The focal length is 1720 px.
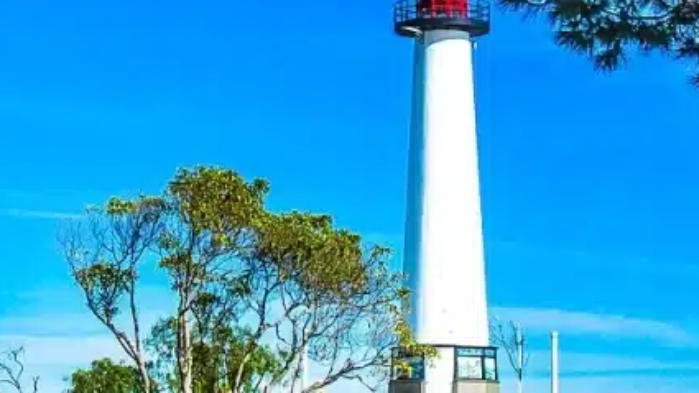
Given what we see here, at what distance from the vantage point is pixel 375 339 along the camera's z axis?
41375 mm

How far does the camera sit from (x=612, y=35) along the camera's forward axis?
17.2 m

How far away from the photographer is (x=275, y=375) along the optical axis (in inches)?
1659

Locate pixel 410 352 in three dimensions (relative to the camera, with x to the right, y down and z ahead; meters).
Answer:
(1.53, 3.91, 43.07)

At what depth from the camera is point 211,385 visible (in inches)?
1692

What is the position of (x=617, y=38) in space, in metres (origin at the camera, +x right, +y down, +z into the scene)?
(2.69, -1.58, 17.18)

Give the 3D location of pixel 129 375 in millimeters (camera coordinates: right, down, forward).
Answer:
(-8321, 6787, 65617)

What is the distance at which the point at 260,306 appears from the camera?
135ft

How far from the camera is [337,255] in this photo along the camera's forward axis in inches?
1595

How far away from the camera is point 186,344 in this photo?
4071 cm

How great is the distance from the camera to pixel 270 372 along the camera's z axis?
42.5m

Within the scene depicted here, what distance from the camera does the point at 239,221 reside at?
39784 mm
